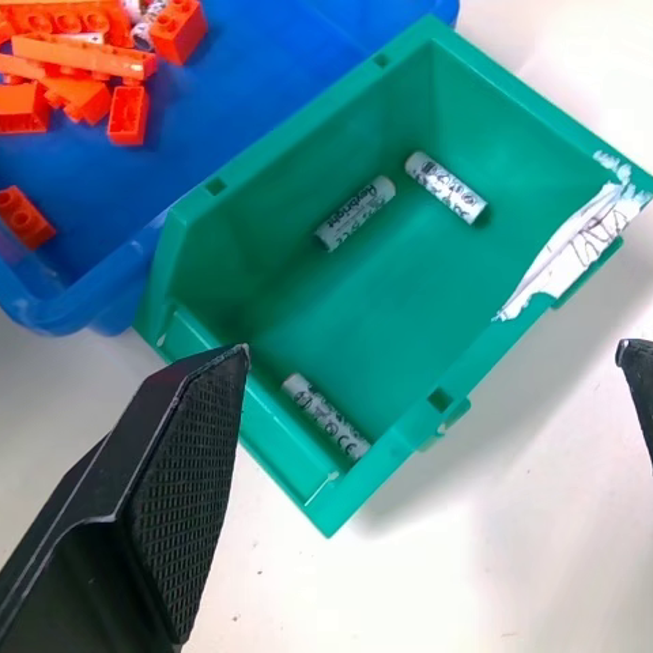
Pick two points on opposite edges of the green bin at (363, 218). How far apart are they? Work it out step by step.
Actual span ≈ 11.8 cm
Edges: (279, 126), (496, 365)
Apparent span = √((496 - 279)² + (365 - 126)²) = 323 px
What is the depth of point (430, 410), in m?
0.170
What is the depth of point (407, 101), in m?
0.235
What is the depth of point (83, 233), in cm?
26.0
